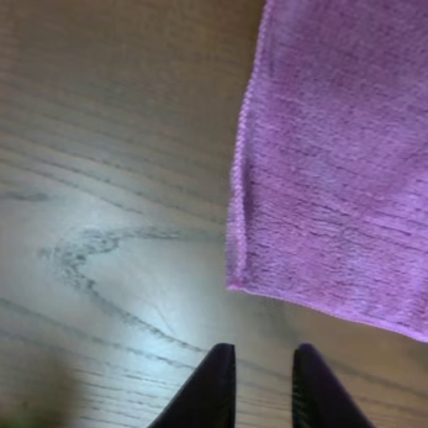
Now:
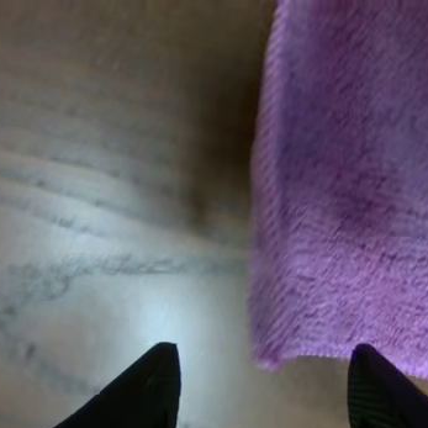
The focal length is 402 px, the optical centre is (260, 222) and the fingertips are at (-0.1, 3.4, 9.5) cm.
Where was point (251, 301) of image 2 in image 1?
[227, 253]
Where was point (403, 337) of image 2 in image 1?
[324, 287]
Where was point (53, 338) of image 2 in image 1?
[104, 277]
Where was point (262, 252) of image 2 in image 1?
[233, 224]
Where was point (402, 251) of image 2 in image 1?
[321, 230]
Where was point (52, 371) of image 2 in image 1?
[101, 298]
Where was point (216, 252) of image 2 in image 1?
[208, 227]
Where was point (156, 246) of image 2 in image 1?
[172, 221]
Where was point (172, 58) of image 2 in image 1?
[188, 114]
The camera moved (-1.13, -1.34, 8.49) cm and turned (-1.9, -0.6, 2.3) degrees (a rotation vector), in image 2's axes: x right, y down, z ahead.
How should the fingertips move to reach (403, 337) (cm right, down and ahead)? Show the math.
Same point in image 1: (324, 287)
Lens distortion: small
Corrected for the turn = (324, 287) rotated by (1.9, 0.6, -2.3) degrees = (330, 271)
Parallax in x = 330 - 403 = -73 px
Pixels from centre = 330 - 260 = 70 px
Depth = (focal length × move right - pixels from centre × move ahead) / parallax = (402 × (-1.13) - 70 × 8.49) / (-73) = (-454.26 - 594.3) / (-73) = -1048.56 / (-73) = 14.4 cm
Right of the camera = (x - centre x) × depth / focal length = (403 - 260) × 14.4 / 402 = 5.1 cm
Down from the camera = (y - centre y) × depth / focal length = (337 - 222) × 14.4 / 402 = 4.1 cm
Offset = (right, down, depth) - fingertips = (5.1, 4.1, 14.4) - (-0.1, 3.4, 9.5) = (5.2, 0.7, 4.9) cm
Would the fingertips close on that exact spot? no
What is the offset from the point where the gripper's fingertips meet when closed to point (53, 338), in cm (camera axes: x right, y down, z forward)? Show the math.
Same point in image 1: (104, 277)
Lens distortion: small
Corrected for the turn = (104, 277) rotated by (1.9, 0.6, -2.3) degrees = (112, 269)
Parallax in y = 269 - 338 = -69 px
Pixels from centre = 269 - 222 = 47 px
Depth = (focal length × move down - pixels from centre × move ahead) / parallax = (402 × (-1.34) - 47 × 8.49) / (-69) = (-538.68 - 399.03) / (-69) = -937.71 / (-69) = 13.6 cm
Right of the camera = (x - centre x) × depth / focal length = (53 - 260) × 13.6 / 402 = -7.0 cm
Down from the camera = (y - centre y) × depth / focal length = (338 - 222) × 13.6 / 402 = 3.9 cm
Offset = (right, down, depth) - fingertips = (-7.0, 3.9, 13.6) - (-0.1, 3.4, 9.5) = (-6.9, 0.5, 4.1) cm
Would the fingertips close on that exact spot? no
